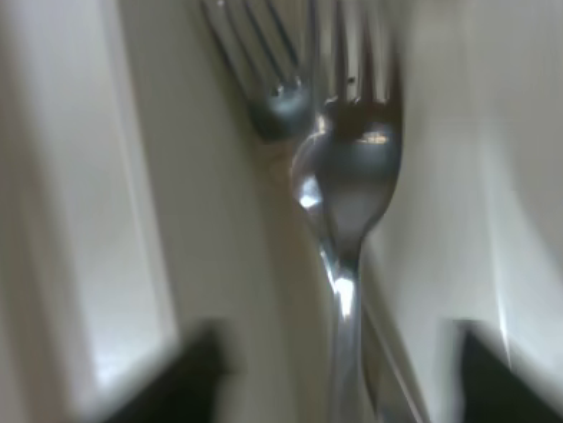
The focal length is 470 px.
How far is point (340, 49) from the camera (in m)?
0.146
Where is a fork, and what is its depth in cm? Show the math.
Pixel: (345, 167)
Edges: (294, 196), (387, 207)
Apparent size = √((387 − 294)² + (207 − 196)²) = 94 px
True size ≈ 3.0 cm
Depth = focal length × true size ÷ apparent size = 470 × 3.0 ÷ 94 = 15.0 cm
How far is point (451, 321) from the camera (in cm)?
15.3
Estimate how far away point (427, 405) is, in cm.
15.6
